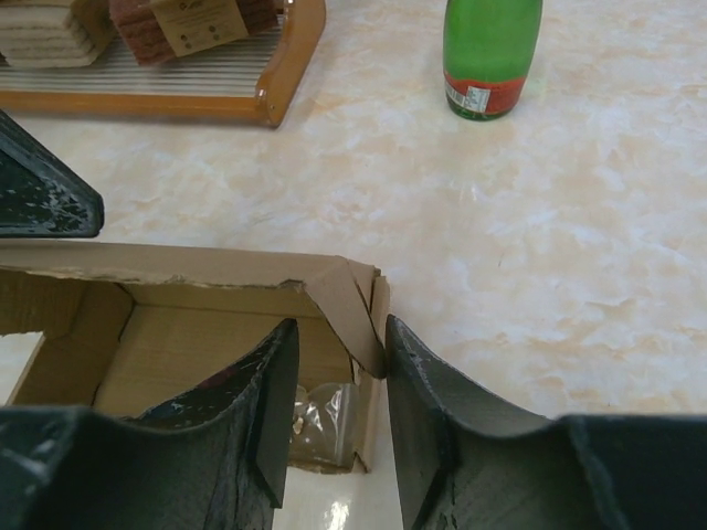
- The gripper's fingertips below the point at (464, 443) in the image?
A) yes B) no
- B
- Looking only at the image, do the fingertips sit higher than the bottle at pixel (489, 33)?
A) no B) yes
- A
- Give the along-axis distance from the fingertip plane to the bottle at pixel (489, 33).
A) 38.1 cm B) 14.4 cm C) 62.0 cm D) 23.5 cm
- D
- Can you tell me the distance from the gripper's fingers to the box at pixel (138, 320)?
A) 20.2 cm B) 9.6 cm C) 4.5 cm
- A
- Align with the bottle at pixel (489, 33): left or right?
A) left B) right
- B
